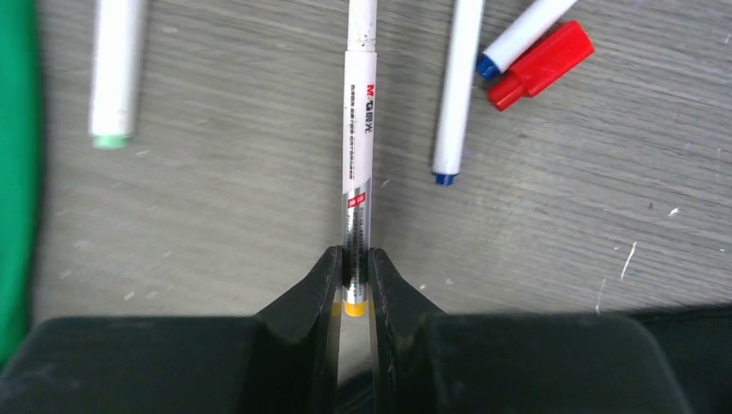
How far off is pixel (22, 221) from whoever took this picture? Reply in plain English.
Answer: The depth of pixel (22, 221) is 16.5 cm.
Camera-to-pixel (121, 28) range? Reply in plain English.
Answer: The range from the camera to pixel (121, 28) is 13.8 cm.
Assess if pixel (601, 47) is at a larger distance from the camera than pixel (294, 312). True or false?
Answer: True
